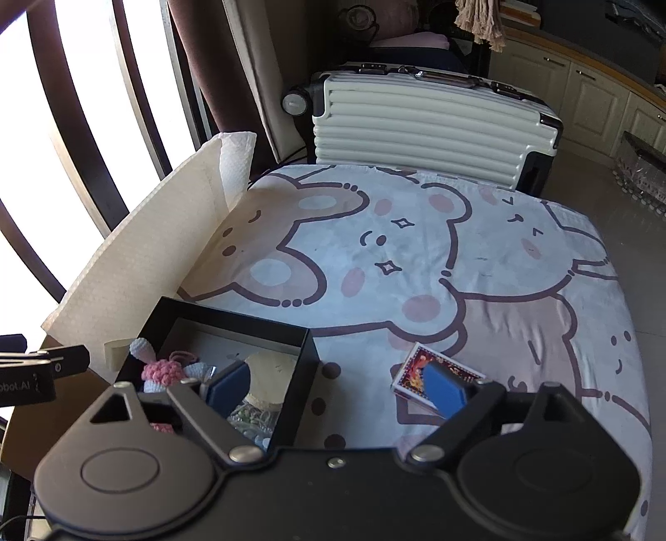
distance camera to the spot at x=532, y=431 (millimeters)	58
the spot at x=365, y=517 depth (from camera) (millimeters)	42
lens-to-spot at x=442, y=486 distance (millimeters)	48
